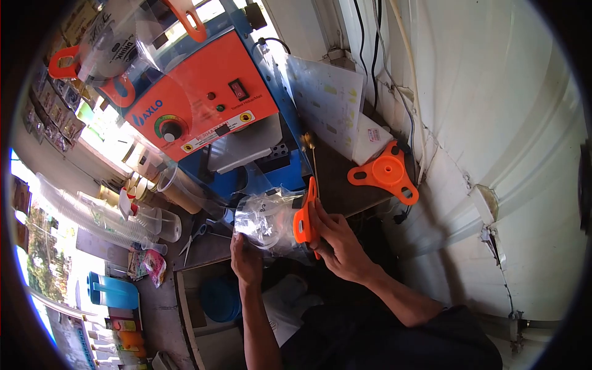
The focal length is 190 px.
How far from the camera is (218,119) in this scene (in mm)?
226

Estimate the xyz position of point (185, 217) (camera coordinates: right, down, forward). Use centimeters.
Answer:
(-37.1, 9.5, 51.8)

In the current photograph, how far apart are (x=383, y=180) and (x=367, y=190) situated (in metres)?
0.041

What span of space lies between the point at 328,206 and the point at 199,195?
14.04 inches

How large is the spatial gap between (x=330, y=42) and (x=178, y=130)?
1.618 ft

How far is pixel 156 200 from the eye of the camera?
0.520 m

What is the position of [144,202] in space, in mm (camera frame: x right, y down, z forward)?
(-533, 51, 476)

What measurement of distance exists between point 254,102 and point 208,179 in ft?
0.607

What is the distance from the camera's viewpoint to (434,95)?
0.219m

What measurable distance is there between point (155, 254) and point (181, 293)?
160 mm

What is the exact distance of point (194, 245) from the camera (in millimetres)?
451

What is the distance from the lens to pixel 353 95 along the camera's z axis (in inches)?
11.71

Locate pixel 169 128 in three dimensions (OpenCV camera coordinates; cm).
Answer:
(-18.5, -8.1, 20.8)

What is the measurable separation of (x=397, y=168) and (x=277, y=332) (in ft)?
1.804

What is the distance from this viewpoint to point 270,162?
489 millimetres

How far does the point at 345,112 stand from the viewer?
0.341 m

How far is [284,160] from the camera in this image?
473 millimetres

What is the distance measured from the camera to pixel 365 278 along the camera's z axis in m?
0.286
